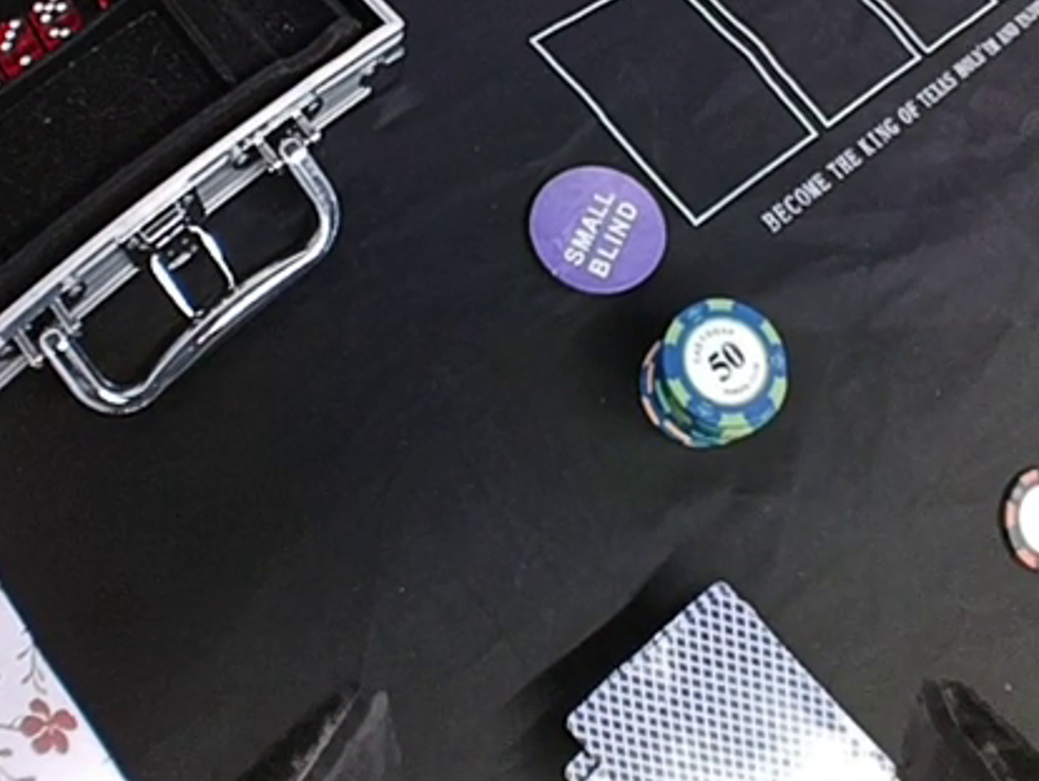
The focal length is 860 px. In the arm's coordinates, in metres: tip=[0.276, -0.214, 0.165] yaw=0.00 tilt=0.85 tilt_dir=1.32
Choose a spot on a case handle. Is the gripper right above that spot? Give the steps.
Case handle: pixel (244, 300)
Spot straight below the gripper: (508, 659)
Gap right in the picture ~ -0.088 m
Gap up in the picture ~ 0.102 m
Picture right, in the arm's axes = (cos(yaw), sin(yaw)) = (cos(0.00), sin(0.00)) = (1.000, 0.000)
Picture up, in the arm's axes = (-sin(yaw), cos(yaw)) = (0.000, 1.000)
Move = gap right * picture right + gap up * picture up = -0.088 * (1.000, 0.000) + 0.102 * (0.000, 1.000) = (-0.088, 0.102) m
Goal = tip + move = (0.276, -0.214) + (-0.088, 0.102) = (0.188, -0.112) m
Length of the move = sqrt((-0.088)**2 + 0.102**2) = 0.135 m
Lined up (within 0.02 m)? 0.135 >= 0.02, so no
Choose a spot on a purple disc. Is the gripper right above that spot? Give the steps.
Purple disc: pixel (596, 224)
Spot straight below the gripper: (508, 659)
Gap right in the picture ~ 0.024 m
Gap up in the picture ~ 0.142 m
Picture right, in the arm's axes = (cos(yaw), sin(yaw)) = (cos(0.00), sin(0.00)) = (1.000, 0.000)
Picture up, in the arm's axes = (-sin(yaw), cos(yaw)) = (0.000, 1.000)
Move = gap right * picture right + gap up * picture up = 0.024 * (1.000, 0.000) + 0.142 * (0.000, 1.000) = (0.024, 0.142) m
Goal = tip + move = (0.276, -0.214) + (0.024, 0.142) = (0.300, -0.072) m
Length of the move = sqrt(0.024**2 + 0.142**2) = 0.144 m
Lined up (within 0.02 m)? 0.144 >= 0.02, so no
